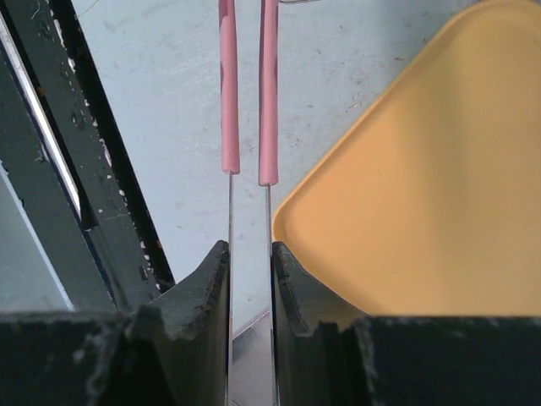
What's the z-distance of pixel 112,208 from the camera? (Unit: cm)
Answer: About 32.8 cm.
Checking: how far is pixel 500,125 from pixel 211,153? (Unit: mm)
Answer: About 199 mm.
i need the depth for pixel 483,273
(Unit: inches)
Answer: About 10.9 in.
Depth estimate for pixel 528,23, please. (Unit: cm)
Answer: About 21.0 cm.
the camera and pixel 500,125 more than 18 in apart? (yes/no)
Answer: No.
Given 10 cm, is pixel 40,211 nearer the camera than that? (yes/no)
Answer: No.
